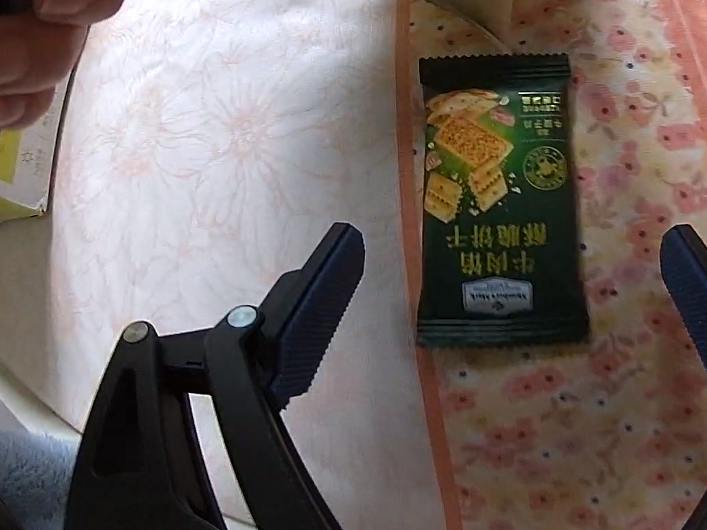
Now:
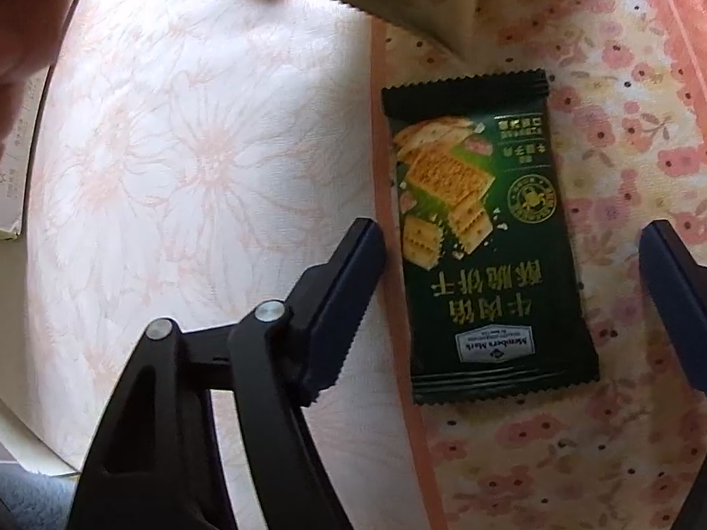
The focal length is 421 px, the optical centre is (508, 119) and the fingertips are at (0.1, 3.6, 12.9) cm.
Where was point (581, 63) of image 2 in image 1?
[588, 45]
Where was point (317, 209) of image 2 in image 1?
[345, 175]
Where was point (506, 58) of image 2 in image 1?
[520, 41]
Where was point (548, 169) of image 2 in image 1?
[562, 143]
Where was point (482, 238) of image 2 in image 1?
[496, 199]
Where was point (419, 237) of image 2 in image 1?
[440, 192]
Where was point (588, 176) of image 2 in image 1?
[593, 147]
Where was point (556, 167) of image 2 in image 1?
[569, 141]
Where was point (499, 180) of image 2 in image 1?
[517, 149]
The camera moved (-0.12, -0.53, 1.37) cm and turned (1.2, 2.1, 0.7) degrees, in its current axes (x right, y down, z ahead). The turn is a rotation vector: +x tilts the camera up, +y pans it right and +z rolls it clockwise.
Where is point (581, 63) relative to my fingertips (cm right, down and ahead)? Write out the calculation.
In image 1: (588, 45)
Lens distortion: small
Without the rotation = (588, 45) rotated by (-1.2, -2.1, -0.7) degrees = (571, 54)
Parallax in x = 571 - 581 = -10 px
Pixels from centre = 571 - 508 = 63 px
Depth = (focal length · move right - pixels from centre · move ahead) / parallax = (421 · (-0.12) - 63 · 1.37) / (-10) = (-50.52 - 86.31) / (-10) = -136.83 / (-10) = 13.7 cm
Right of the camera = (x - centre x) · depth / focal length = (581 - 508) · 13.7 / 421 = 2.4 cm
Down from the camera = (y - centre y) · depth / focal length = (63 - 119) · 13.7 / 421 = -1.8 cm
From the fingertips = (right, down, depth) - fingertips = (2.4, -1.8, 13.7) - (0.1, 3.6, 12.9) = (2.3, -5.4, 0.8) cm
Between the fingers? no
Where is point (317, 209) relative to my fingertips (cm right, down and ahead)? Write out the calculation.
In image 1: (345, 175)
Lens distortion: too large to triangulate
Depth by eye ≈ 12.3 cm
Right of the camera ≈ -6.1 cm
Down from the camera ≈ 2.9 cm
From the fingertips = (right, down, depth) - fingertips = (-6.1, 2.9, 12.3) - (0.1, 3.6, 12.9) = (-6.2, -0.7, -0.6) cm
Between the fingers? no
